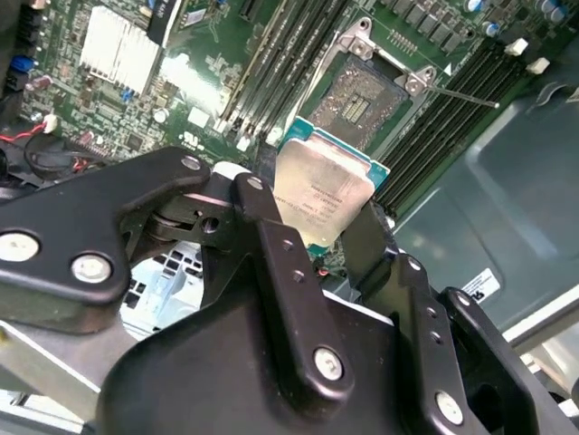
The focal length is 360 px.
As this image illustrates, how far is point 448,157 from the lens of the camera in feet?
0.910

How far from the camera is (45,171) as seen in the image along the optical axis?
284mm

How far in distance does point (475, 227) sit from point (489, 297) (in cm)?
5.2

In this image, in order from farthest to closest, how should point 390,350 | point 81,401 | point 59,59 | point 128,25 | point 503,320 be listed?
point 59,59 → point 128,25 → point 503,320 → point 390,350 → point 81,401

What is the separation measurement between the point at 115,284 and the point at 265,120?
221 mm

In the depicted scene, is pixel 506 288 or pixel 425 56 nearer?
pixel 506 288

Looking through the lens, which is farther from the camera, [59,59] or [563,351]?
[563,351]

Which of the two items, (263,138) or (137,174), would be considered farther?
(263,138)

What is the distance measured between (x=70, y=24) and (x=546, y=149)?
31.6cm

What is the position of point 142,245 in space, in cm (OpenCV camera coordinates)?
(-3.9, 0.8, 9.7)

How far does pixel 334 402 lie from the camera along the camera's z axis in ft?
0.188

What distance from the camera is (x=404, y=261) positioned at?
121 mm

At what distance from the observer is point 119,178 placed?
8.4 cm

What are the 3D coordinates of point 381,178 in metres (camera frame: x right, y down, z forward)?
(0.038, -0.015, 0.147)

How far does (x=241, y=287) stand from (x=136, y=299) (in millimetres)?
242

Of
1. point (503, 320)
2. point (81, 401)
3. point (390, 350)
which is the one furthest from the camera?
point (503, 320)

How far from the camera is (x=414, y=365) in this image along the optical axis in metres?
0.074

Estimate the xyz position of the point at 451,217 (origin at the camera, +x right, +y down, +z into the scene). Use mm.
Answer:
(118, 1, 257)

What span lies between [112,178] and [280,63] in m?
0.190

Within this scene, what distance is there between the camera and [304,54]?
24.1cm

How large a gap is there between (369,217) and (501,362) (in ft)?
0.229

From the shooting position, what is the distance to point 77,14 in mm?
235

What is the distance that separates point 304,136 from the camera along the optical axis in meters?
0.138
